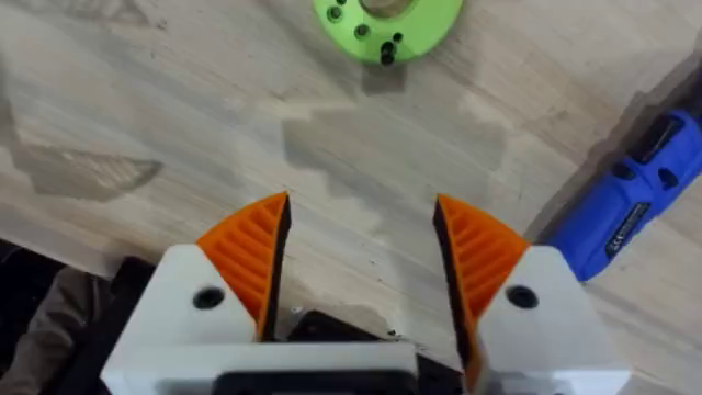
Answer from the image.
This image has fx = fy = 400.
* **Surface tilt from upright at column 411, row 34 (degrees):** 89°
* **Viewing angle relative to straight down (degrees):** 31°
